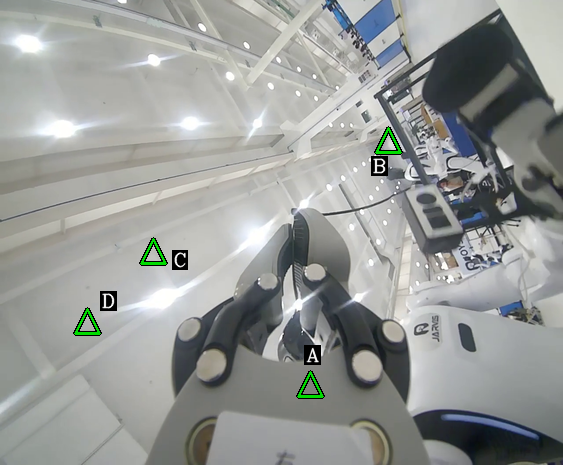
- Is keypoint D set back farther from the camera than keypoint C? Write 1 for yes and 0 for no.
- 0
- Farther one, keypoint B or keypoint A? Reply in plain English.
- From the camera's viewpoint, the farther of keypoint B and keypoint A is keypoint B.
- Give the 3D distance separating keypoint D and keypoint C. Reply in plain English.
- Between keypoint D and keypoint C, the distance is 1.29 meters.
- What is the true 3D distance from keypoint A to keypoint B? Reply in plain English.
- The segment joining keypoint A and keypoint B has a length of 8.58 meters.
